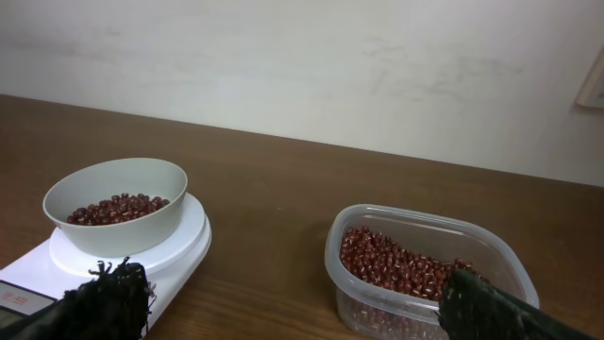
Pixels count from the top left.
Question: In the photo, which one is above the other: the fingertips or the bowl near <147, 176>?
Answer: the bowl near <147, 176>

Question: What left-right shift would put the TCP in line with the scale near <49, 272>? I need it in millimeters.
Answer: left 226 millimeters

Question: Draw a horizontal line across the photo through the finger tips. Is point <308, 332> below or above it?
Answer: below

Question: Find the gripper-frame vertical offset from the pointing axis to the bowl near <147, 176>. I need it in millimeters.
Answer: down 78 millimeters

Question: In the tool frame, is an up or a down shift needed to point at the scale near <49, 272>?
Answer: down

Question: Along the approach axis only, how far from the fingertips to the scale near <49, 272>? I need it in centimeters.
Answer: ~13.6 centimeters

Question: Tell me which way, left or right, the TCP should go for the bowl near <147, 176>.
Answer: left

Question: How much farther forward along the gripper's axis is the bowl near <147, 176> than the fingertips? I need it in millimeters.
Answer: ~236 millimeters

